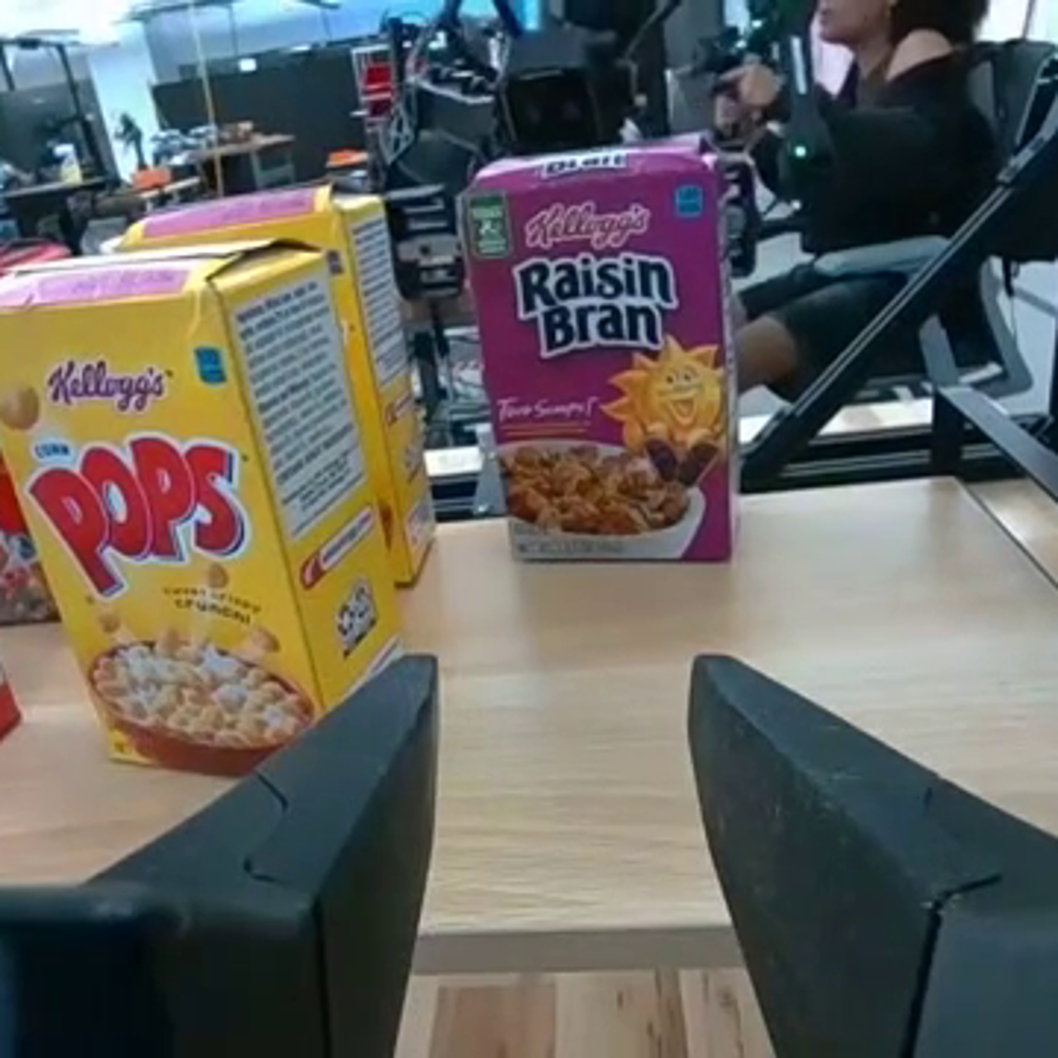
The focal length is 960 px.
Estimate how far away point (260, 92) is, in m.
4.458
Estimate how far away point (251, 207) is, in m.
0.286
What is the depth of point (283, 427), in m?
0.201
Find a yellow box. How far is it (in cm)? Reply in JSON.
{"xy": [195, 501], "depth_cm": 20.6}
